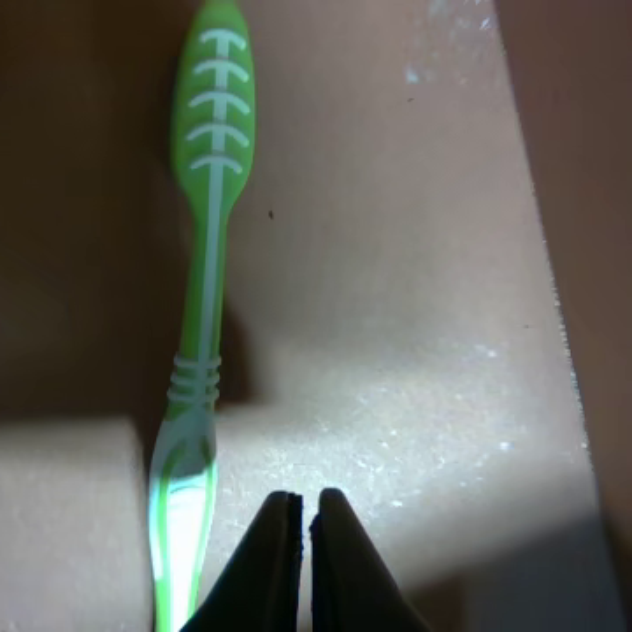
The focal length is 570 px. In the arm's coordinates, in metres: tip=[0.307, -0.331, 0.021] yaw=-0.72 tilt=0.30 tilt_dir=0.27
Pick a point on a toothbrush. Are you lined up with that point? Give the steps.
Toothbrush: pixel (213, 107)
Spot straight below the gripper: (267, 449)
Gap right in the image ~ -0.011 m
Gap up in the image ~ 0.066 m
Image right, in the arm's axes = (cos(yaw), sin(yaw)) = (cos(-0.72), sin(-0.72)) = (0.752, -0.659)
Image up, in the arm's axes = (-sin(yaw), cos(yaw)) = (0.659, 0.752)
Move = gap right * image right + gap up * image up = -0.011 * (0.752, -0.659) + 0.066 * (0.659, 0.752) = (0.035, 0.057) m
New position = tip + move = (0.307, -0.331) + (0.035, 0.057) = (0.342, -0.274) m
Length of the move = sqrt(0.035**2 + 0.057**2) = 0.067 m
Lined up (within 0.02 m)? 0.067 >= 0.02, so no
